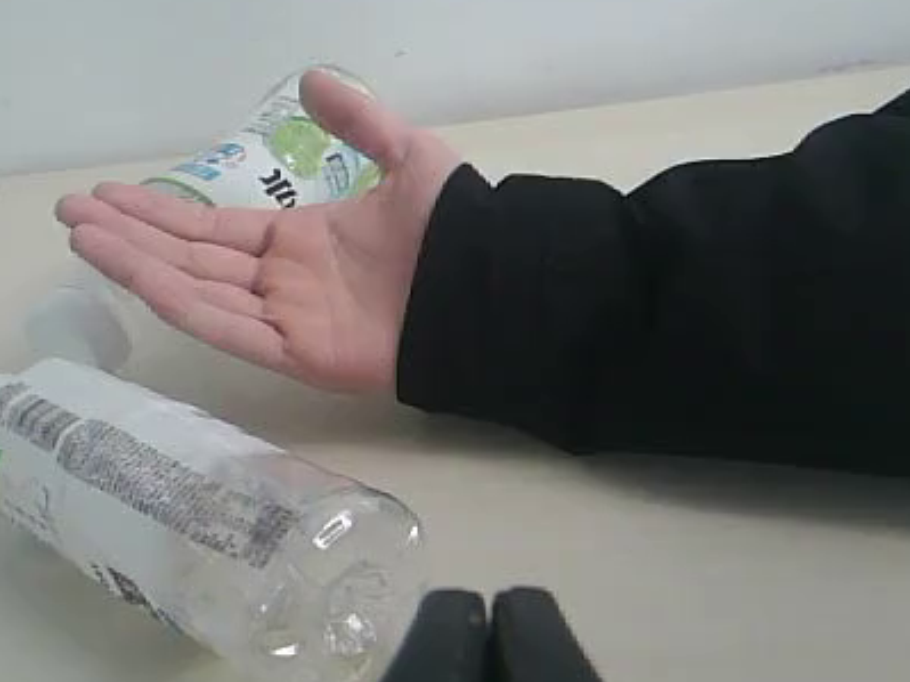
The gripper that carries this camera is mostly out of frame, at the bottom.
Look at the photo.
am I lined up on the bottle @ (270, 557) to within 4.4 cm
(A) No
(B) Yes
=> A
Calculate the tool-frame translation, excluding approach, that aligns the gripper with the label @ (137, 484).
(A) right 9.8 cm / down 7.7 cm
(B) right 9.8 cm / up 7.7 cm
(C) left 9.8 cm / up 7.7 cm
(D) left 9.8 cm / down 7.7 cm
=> D
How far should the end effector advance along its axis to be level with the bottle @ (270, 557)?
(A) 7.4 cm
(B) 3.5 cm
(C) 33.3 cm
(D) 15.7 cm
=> D
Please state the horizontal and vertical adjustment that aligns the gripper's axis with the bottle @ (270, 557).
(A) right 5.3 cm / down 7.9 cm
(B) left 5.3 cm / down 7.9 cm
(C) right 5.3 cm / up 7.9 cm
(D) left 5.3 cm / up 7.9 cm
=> B
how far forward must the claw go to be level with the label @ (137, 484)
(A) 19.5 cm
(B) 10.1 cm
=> A
